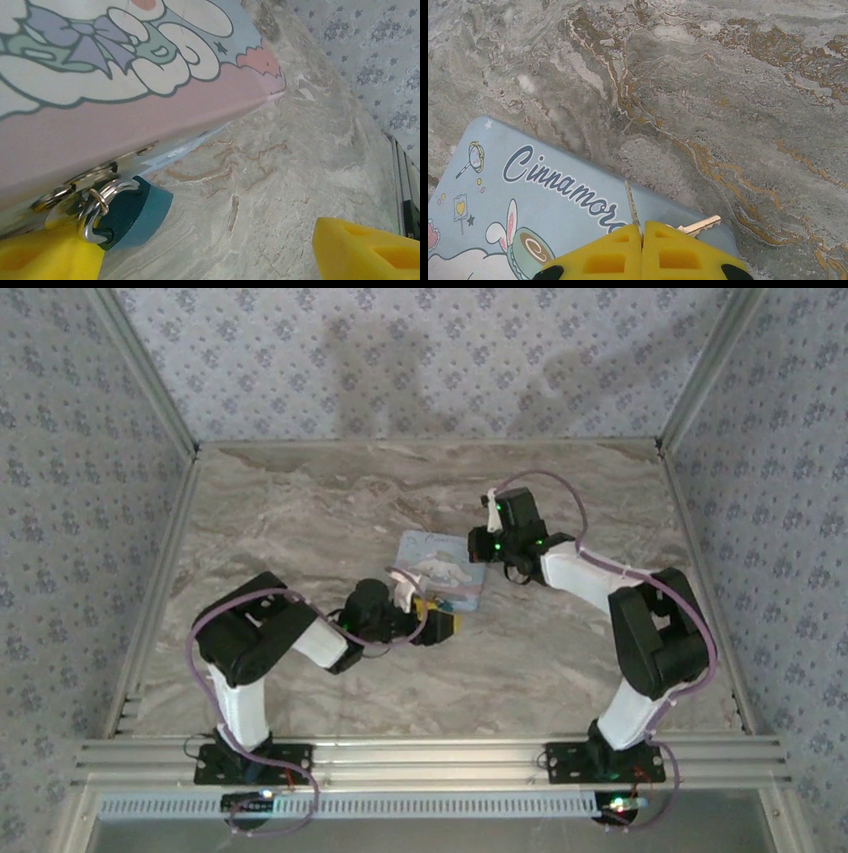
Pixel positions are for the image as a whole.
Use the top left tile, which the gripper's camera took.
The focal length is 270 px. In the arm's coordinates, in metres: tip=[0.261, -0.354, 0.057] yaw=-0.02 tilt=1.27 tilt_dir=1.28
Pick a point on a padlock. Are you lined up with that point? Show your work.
Padlock: at (133, 212)
Where the gripper would land if it went straight down: (142, 257)
Gap right in the image ~ -0.023 m
Gap up in the image ~ 0.004 m
Image right, in the arm's axes = (cos(yaw), sin(yaw)) = (cos(-0.02), sin(-0.02)) = (1.000, -0.020)
Image up, in the arm's axes = (-sin(yaw), cos(yaw)) = (0.020, 1.000)
Move = gap right * image right + gap up * image up = -0.023 * (1.000, -0.020) + 0.004 * (0.020, 1.000) = (-0.023, 0.004) m
New position = tip + move = (0.261, -0.354) + (-0.023, 0.004) = (0.238, -0.350) m
Distance to move = sqrt((-0.023)**2 + 0.004**2) = 0.023 m
Lined up (within 0.02 m)? 0.023 >= 0.02, so no
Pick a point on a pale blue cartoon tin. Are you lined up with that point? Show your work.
Pale blue cartoon tin: at (118, 68)
Where the gripper would land if it went straight down: (142, 257)
Gap right in the image ~ -0.051 m
Gap up in the image ~ 0.017 m
Image right, in the arm's axes = (cos(yaw), sin(yaw)) = (cos(-0.02), sin(-0.02)) = (1.000, -0.020)
Image up, in the arm's axes = (-sin(yaw), cos(yaw)) = (0.020, 1.000)
Move = gap right * image right + gap up * image up = -0.051 * (1.000, -0.020) + 0.017 * (0.020, 1.000) = (-0.051, 0.018) m
New position = tip + move = (0.261, -0.354) + (-0.051, 0.018) = (0.210, -0.336) m
Distance to move = sqrt((-0.051)**2 + 0.018**2) = 0.054 m
Lined up (within 0.02 m)? 0.054 >= 0.02, so no
